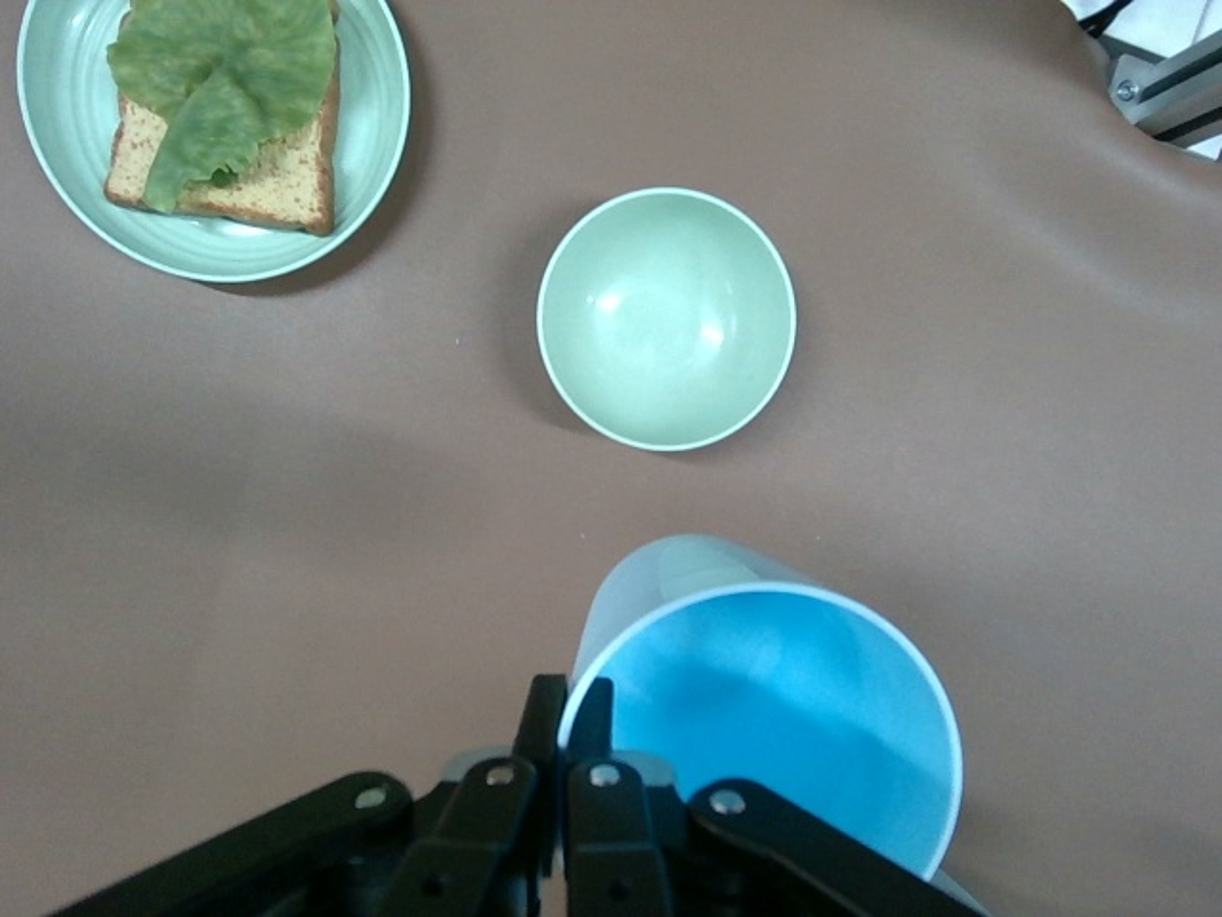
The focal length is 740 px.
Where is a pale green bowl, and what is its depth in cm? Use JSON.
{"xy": [669, 314], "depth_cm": 42.9}
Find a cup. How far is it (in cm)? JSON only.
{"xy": [753, 673], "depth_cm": 20.5}
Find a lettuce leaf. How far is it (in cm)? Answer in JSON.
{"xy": [235, 71], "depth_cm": 37.5}
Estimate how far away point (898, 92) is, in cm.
43.3
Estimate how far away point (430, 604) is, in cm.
44.1
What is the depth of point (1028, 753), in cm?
47.5
